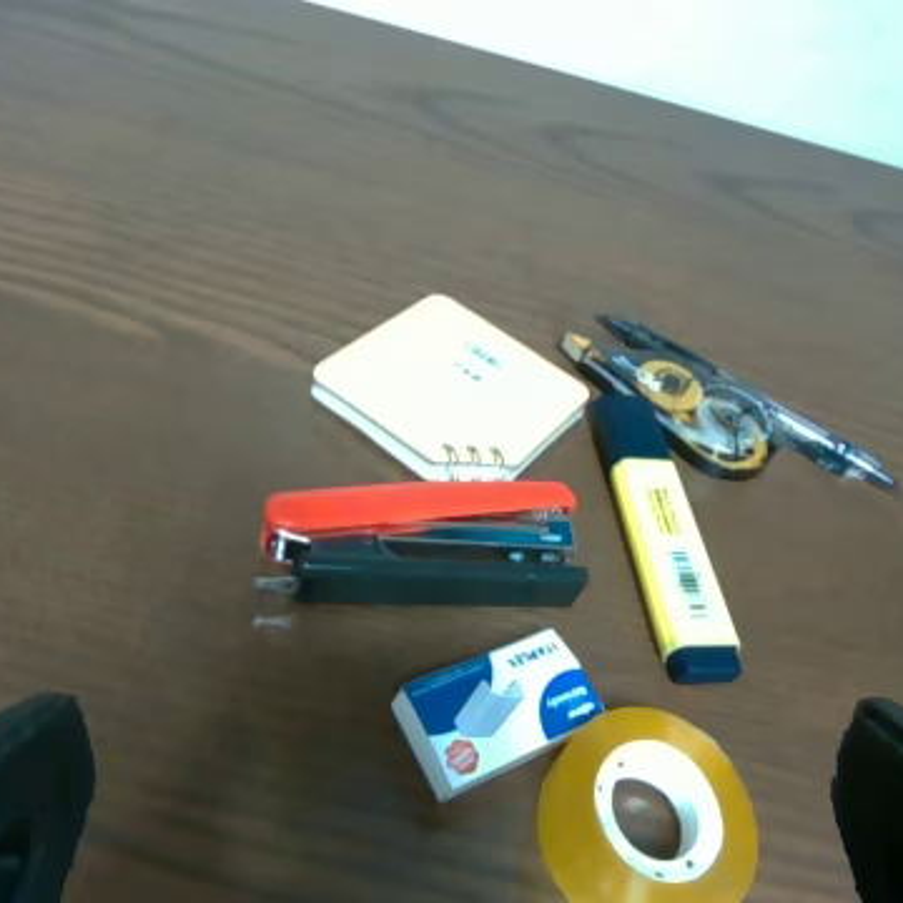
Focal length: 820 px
After a vertical cut through the gripper's center, which piece, left or right, should I keep to get rid of the tape roll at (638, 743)? Format: JSON

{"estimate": "left"}

With columns numbered from the right edge, is the column shift that would bring the tape roll to the centre negative or positive? Format: JSON

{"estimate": "positive"}

